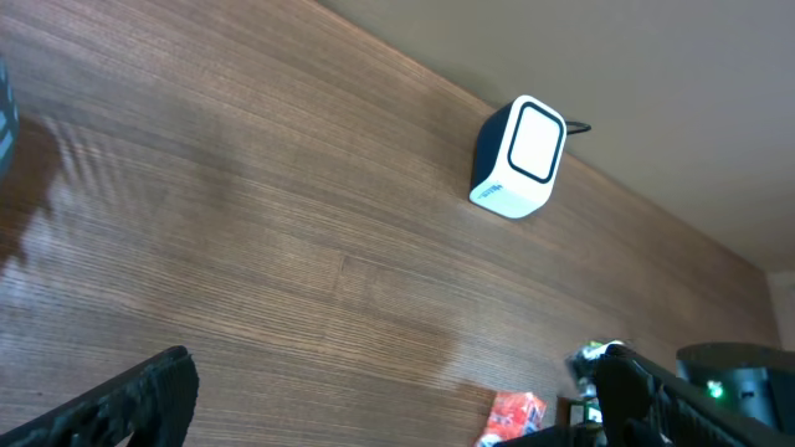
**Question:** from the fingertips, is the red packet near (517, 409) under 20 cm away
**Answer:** no

